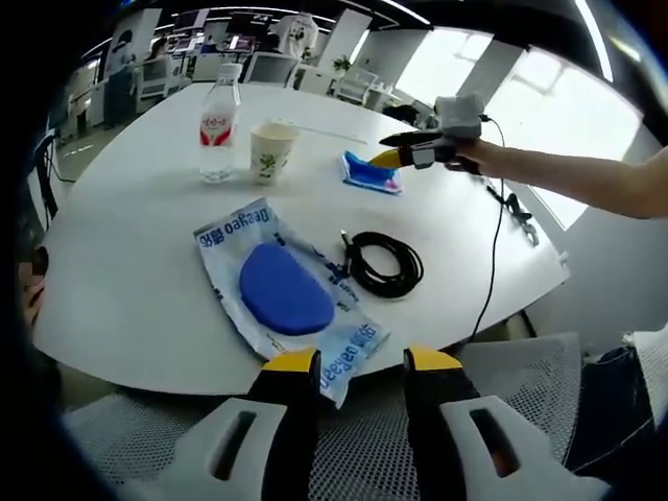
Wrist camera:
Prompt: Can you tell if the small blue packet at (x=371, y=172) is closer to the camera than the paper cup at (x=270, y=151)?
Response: no

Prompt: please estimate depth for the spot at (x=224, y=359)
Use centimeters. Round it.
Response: 15

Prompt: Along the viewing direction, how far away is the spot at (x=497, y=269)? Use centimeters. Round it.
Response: 44

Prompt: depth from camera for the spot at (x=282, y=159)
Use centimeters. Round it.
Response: 28

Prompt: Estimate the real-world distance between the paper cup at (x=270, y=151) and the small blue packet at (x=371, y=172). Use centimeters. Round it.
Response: 22

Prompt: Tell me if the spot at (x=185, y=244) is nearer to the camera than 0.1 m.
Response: no

